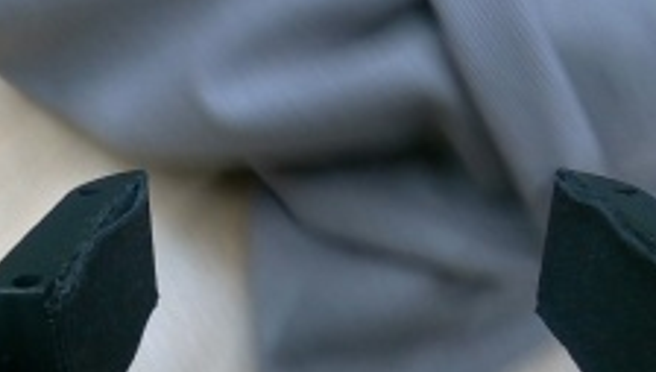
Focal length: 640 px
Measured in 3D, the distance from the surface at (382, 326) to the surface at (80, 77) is 98 millimeters.
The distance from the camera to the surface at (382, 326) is 143 millimeters.
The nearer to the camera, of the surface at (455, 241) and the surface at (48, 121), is the surface at (455, 241).
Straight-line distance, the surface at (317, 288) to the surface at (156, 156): 53 millimeters.
